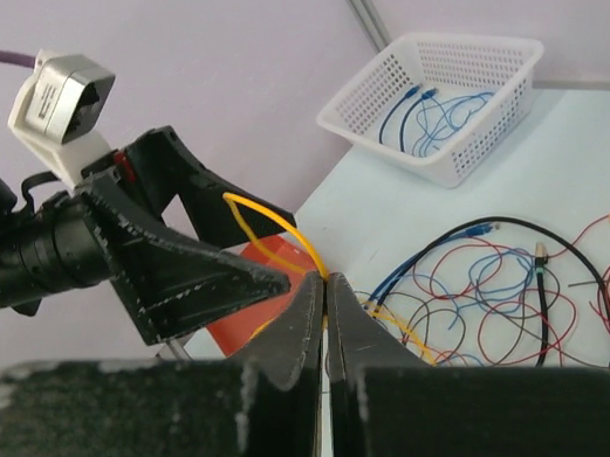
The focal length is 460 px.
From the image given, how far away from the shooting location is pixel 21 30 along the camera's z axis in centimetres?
63.7

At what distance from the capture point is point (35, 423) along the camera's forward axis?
0.032 meters

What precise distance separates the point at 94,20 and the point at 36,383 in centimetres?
77.4

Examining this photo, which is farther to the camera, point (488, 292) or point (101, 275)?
point (488, 292)

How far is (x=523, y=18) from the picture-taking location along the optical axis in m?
0.675

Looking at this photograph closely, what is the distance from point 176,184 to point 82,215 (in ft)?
0.364

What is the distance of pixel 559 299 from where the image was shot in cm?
49.2

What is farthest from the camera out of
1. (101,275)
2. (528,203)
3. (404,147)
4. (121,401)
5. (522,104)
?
(404,147)

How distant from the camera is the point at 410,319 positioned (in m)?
0.593

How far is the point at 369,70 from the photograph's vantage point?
2.887 feet

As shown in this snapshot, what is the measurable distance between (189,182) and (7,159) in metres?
0.469

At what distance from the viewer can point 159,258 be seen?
0.253 meters

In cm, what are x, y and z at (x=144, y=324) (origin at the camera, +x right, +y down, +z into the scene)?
(-8.8, 5.3, 25.5)

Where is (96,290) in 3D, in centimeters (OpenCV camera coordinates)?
(-34.9, 10.4, 78.3)

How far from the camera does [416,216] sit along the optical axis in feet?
2.302

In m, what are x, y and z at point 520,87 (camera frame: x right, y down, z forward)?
(0.307, -0.202, 0.635)

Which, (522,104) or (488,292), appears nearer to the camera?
(488,292)

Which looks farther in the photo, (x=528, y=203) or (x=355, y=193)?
(x=355, y=193)

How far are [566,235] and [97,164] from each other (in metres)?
0.510

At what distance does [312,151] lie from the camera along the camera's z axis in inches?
37.04

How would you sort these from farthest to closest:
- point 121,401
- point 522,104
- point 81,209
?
point 522,104
point 81,209
point 121,401

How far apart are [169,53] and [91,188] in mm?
592

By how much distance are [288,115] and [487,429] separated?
894 mm
